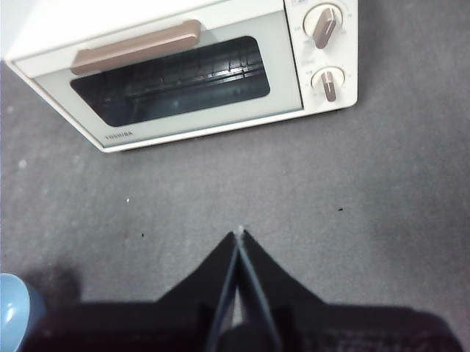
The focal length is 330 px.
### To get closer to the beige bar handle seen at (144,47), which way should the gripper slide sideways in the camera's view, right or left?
Left.

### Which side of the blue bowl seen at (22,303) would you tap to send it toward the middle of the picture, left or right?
Left.

